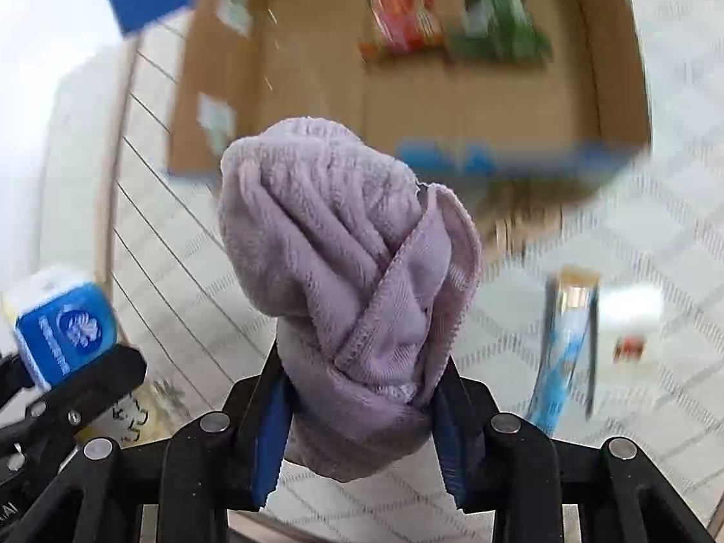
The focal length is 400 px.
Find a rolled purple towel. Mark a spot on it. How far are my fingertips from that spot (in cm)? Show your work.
Where the fingertips would meet: at (361, 353), depth ~ 12.9 cm
Rolled purple towel: at (349, 271), depth ~ 8.7 cm
Forward = object depth - fingertip depth = 8.7 - 12.9 = -4.2 cm
Right of the fingertips ~ -0.3 cm
Down from the fingertips ~ -3.0 cm
Straight-line distance = sqrt(forward**2 + right**2 + down**2) = sqrt((-4.2)**2 + (-0.3)**2 + (-3.0)**2) = 5.2 cm
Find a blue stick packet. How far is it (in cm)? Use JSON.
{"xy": [563, 349], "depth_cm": 27.4}
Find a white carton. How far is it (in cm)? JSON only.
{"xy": [631, 323], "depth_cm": 26.0}
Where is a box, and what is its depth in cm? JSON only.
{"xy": [615, 18], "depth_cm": 17.8}
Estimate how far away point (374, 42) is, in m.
0.320
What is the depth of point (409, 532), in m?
0.328
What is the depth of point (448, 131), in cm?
31.4
